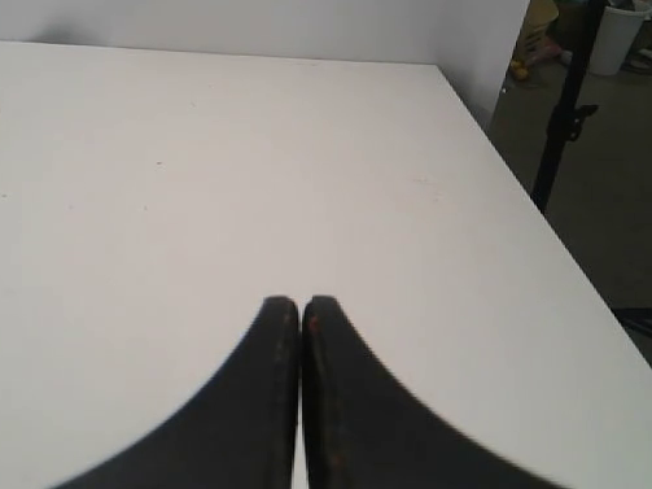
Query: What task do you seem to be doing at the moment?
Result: No clear task; the table is empty
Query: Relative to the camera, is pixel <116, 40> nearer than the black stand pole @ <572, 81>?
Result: Yes.
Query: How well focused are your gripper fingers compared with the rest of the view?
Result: Blurry and out of focus
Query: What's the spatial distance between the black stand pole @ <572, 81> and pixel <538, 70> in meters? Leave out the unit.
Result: 1.892
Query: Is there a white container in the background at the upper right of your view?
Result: Yes, a white container is partly visible there.
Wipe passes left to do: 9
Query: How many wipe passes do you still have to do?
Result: I have 9 wipe passes left to do.
